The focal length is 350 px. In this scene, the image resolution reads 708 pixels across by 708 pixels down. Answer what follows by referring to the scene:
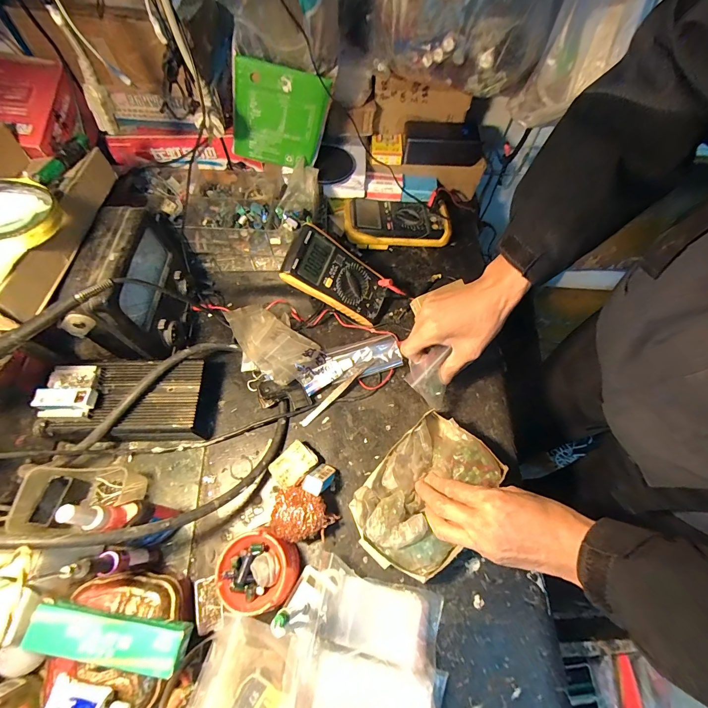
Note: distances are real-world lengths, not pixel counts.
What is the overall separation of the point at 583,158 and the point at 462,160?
325 mm

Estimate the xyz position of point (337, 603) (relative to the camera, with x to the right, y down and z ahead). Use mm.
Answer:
(-18, 273, 378)

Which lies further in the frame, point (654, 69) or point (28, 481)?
point (28, 481)

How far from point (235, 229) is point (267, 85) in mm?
188

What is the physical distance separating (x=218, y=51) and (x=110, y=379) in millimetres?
560

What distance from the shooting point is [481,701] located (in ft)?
1.20

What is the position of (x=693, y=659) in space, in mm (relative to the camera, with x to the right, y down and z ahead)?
(234, 210, 238)

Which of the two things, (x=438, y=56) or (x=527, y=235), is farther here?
(x=438, y=56)

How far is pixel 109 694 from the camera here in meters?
0.32

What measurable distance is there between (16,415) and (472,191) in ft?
2.63

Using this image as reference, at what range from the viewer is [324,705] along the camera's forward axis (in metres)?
0.32

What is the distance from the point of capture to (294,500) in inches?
15.92

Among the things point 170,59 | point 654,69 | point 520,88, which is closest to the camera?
point 654,69

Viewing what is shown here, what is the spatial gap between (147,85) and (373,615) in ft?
2.46

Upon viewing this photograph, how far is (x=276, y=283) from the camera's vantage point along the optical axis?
2.033 feet

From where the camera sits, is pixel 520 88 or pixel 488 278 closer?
pixel 488 278

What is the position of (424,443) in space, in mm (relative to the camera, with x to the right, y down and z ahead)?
(93, 118, 454)

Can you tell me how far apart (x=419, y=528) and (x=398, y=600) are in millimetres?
91

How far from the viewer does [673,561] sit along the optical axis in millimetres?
270

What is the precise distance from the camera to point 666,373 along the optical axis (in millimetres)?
355

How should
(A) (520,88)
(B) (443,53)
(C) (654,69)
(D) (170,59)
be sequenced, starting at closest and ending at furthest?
(C) (654,69)
(D) (170,59)
(B) (443,53)
(A) (520,88)

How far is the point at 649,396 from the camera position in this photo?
1.277 ft

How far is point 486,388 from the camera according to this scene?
1.708 ft
